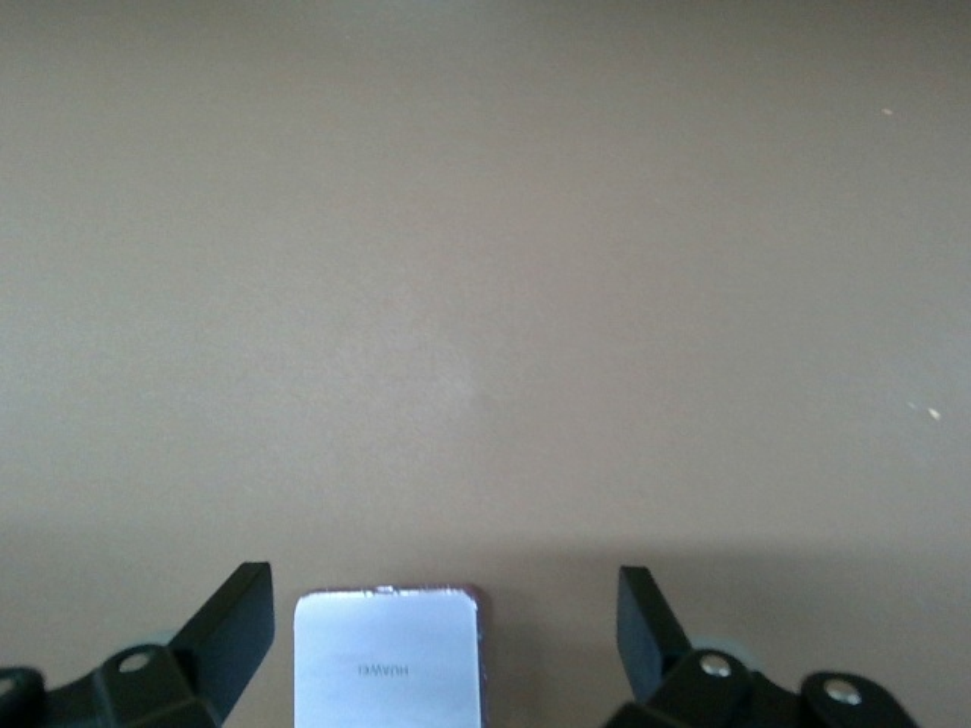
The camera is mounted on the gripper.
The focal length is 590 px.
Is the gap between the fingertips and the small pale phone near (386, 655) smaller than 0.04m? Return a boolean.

false

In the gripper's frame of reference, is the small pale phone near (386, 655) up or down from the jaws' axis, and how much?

down by 0.060m

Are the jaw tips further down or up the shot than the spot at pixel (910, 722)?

up

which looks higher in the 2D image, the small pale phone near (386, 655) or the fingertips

the fingertips

